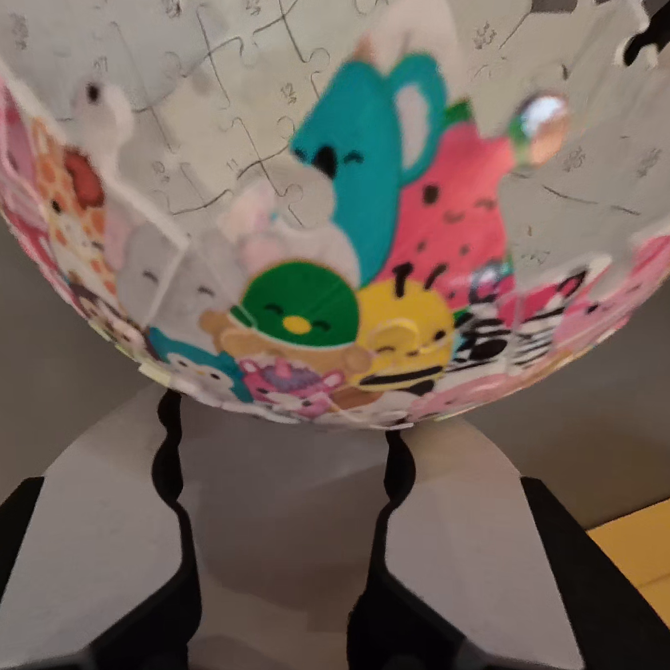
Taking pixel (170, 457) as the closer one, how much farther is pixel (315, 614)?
0.164 m

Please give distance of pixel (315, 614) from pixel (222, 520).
0.105 m

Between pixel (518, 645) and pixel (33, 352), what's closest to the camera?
Pixel (518, 645)

